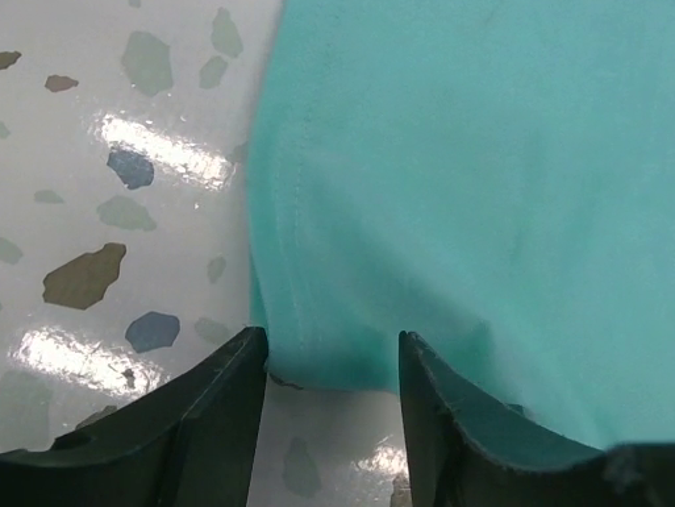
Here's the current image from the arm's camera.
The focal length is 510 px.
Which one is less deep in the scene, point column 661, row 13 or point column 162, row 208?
point column 162, row 208
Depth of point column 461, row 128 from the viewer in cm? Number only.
17.4
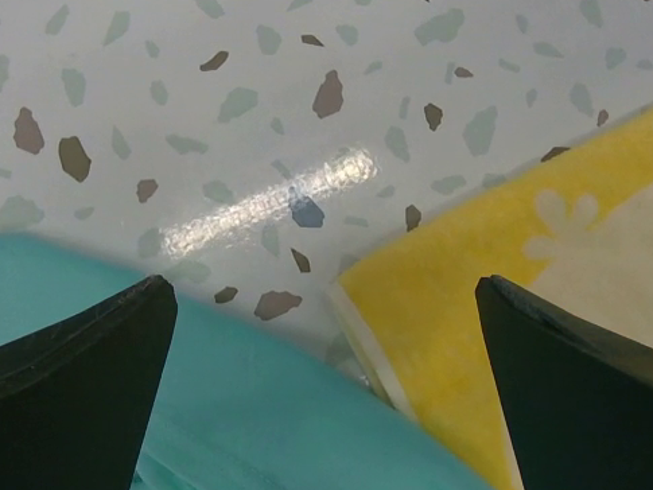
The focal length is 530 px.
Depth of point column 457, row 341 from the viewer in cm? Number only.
23.0
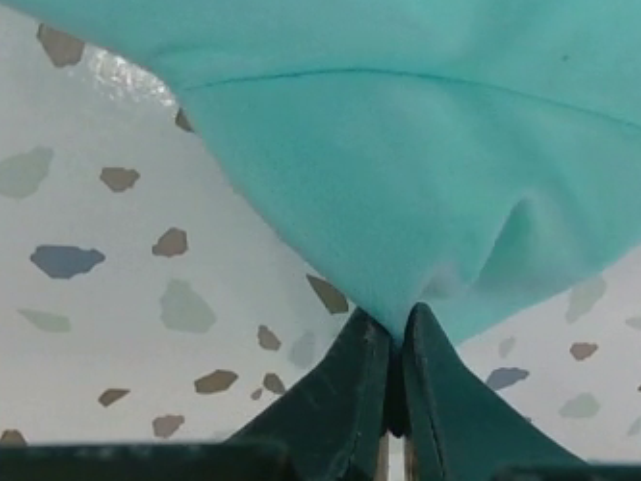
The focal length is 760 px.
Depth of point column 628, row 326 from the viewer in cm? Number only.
25.8
